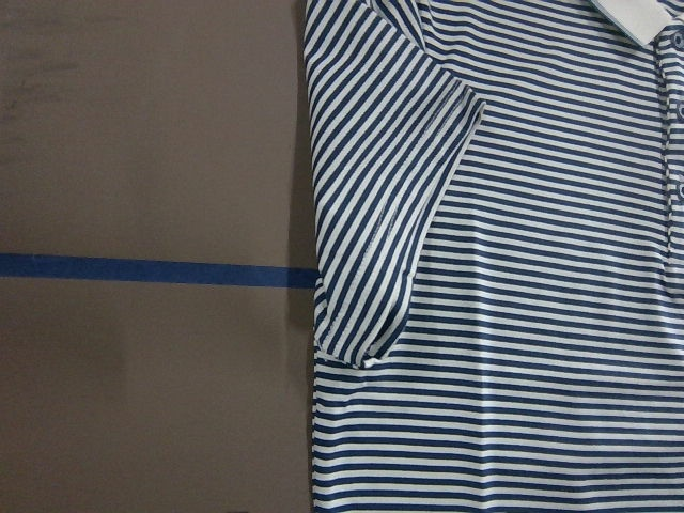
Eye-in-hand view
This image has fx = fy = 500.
Prompt: Give me the range from the camera to the spot at <325, 27>. (Unit: inches)
Response: Around 10.3 inches.

Prompt: how far is the spot at <362, 468> from the spot at <580, 139> in real life
(Unit: inches)
Response: Around 8.8 inches.

Prompt: Between the spot at <129, 351> and the spot at <587, 412>, what's closest to the camera?
Response: The spot at <129, 351>.

Prompt: Straight-line distance, the spot at <325, 27> to the spot at <129, 351> in inches?
Response: Around 7.4 inches.

Prompt: Camera distance of the spot at <580, 139> in inches?
Response: Around 11.6 inches.

